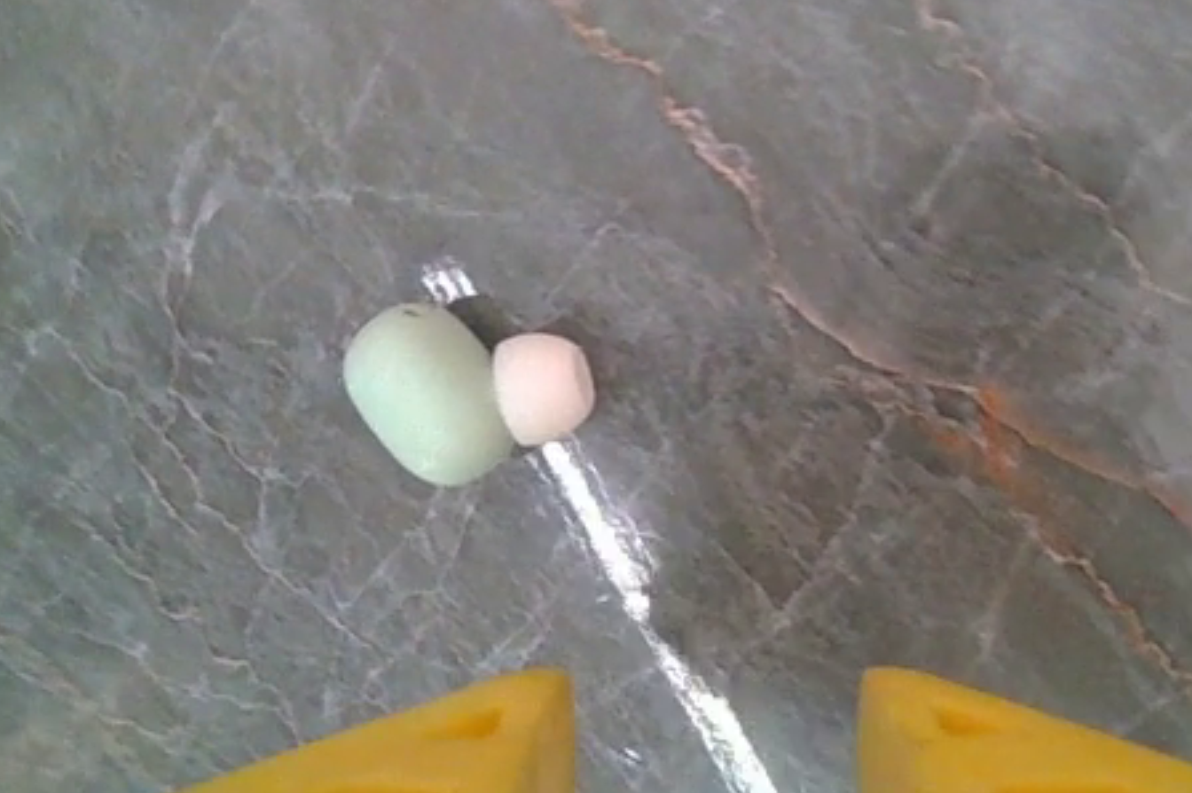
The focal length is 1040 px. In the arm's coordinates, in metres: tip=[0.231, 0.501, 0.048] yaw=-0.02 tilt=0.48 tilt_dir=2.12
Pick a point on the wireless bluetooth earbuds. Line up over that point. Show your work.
Wireless bluetooth earbuds: at (469, 395)
Spot straight below the gripper: (777, 626)
Error right in the image ≈ -0.032 m
Error up in the image ≈ 0.026 m
Image right, in the arm's axes = (cos(yaw), sin(yaw)) = (cos(-0.02), sin(-0.02)) = (1.000, -0.020)
Image up, in the arm's axes = (-sin(yaw), cos(yaw)) = (0.020, 1.000)
Move = error right × image right + error up × image up = -0.032 × (1.000, -0.020) + 0.026 × (0.020, 1.000) = (-0.031, 0.027) m
New position = tip + move = (0.231, 0.501) + (-0.031, 0.027) = (0.200, 0.528) m
Length of the move = √((-0.031)² + 0.027²) = 0.041 m
Lined up already (within 0.02 m)? 0.041 ≥ 0.02, so no
